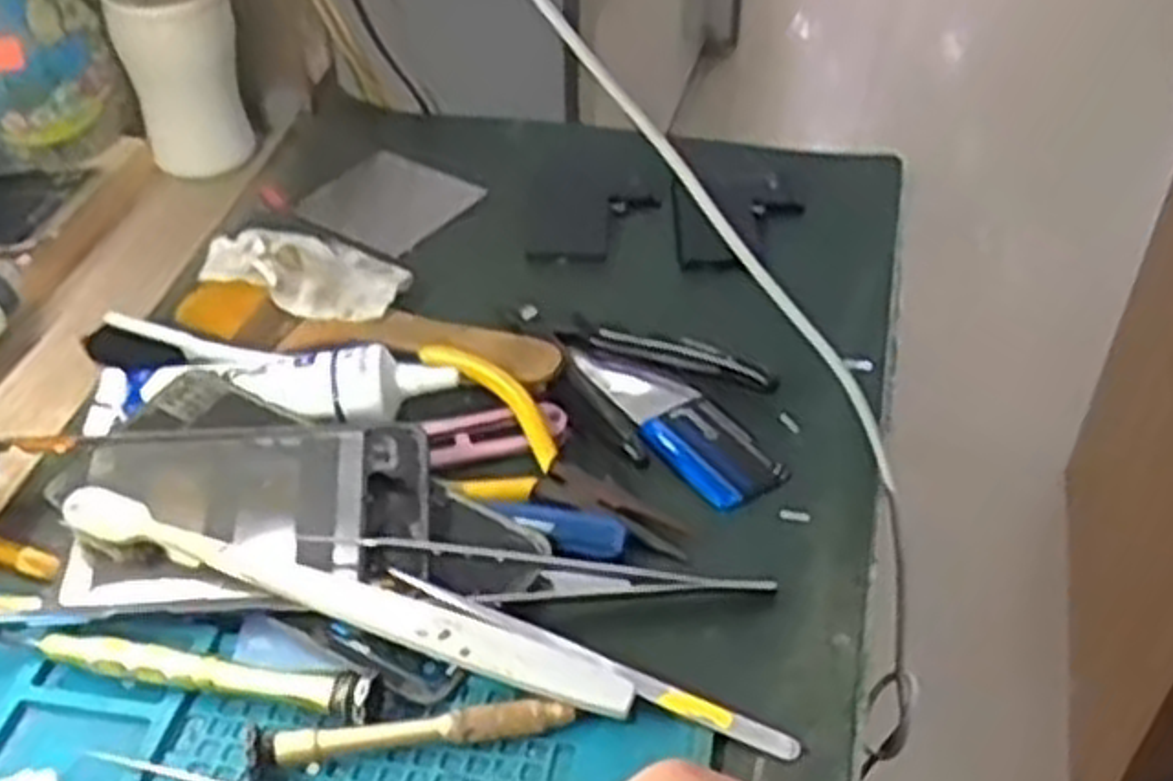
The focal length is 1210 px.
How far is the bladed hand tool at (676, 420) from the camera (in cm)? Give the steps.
Opposite edges: (578, 347), (750, 503)
Actual span parallel to the image plane: about 9.0 cm
Span in the image = sqrt((750 - 578)^2 + (503 - 347)^2) = 232 px
Depth = focal length * actual span / span in the image = 1210 * 9.0 / 232 = 46.9 cm
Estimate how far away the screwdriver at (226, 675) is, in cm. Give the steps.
Opposite edges: (32, 640), (374, 701)
Actual span parallel to the image plane: about 10.4 cm
Span in the image = sqrt((374 - 32)^2 + (701 - 640)^2) = 347 px
Depth = focal length * actual span / span in the image = 1210 * 10.4 / 347 = 36.3 cm
